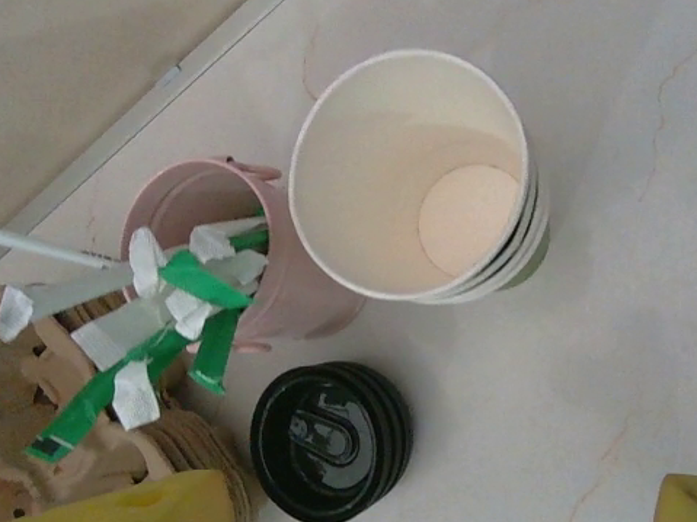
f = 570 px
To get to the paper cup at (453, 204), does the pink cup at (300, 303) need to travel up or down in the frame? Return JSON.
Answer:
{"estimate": "up"}
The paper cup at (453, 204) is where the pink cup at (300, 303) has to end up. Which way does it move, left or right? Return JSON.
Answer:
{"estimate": "right"}
